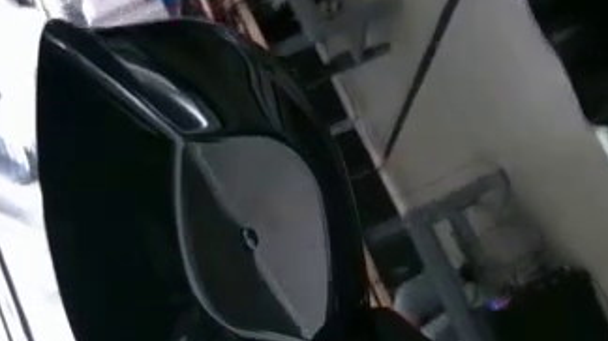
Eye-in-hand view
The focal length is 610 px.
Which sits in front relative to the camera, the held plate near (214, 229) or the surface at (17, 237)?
That would be the held plate near (214, 229).
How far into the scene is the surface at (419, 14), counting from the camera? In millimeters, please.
It's roughly 3290 mm from the lens.
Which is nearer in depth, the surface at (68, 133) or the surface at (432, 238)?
That's the surface at (68, 133).
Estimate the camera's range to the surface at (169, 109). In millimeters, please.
Estimated at 132 mm.
